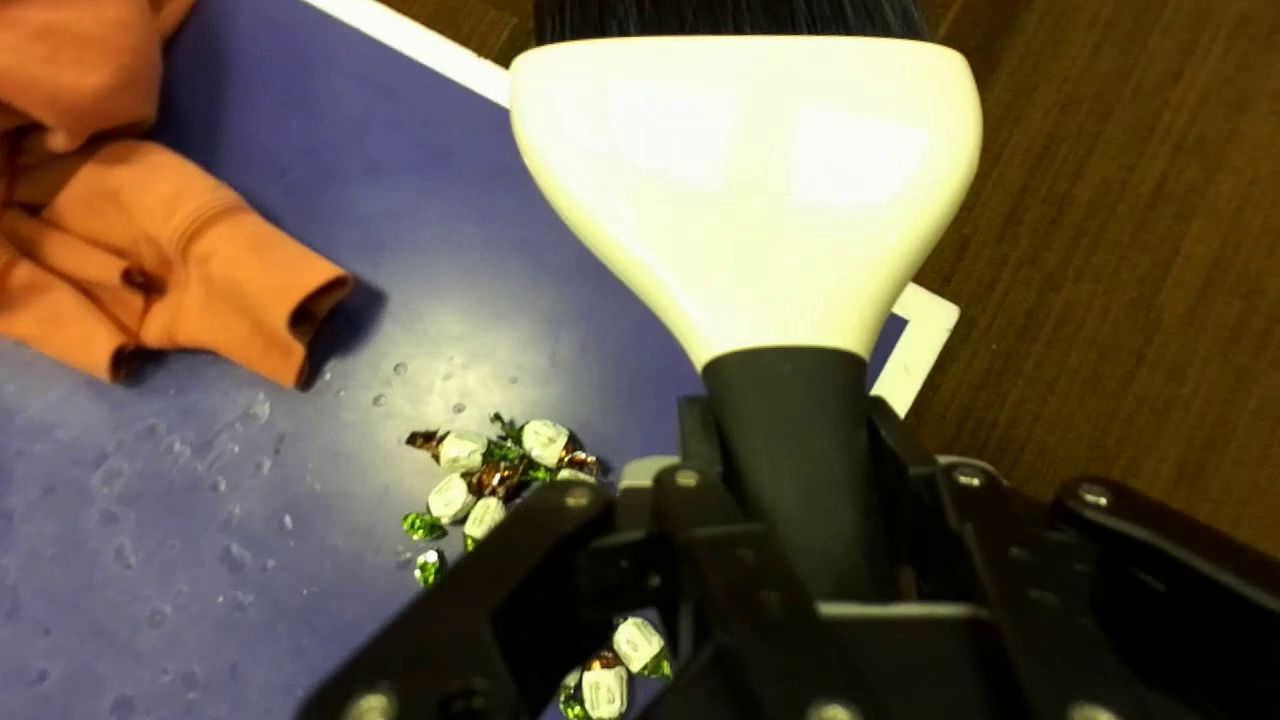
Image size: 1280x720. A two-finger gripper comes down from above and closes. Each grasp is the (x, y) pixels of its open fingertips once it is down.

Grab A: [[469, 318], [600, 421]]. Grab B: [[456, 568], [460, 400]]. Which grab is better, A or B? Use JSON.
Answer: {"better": "B", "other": "misses"}

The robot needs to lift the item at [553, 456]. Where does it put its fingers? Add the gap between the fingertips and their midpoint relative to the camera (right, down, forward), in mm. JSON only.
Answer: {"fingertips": [[411, 496], [548, 494]], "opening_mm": 70, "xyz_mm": [-85, 69, 374]}

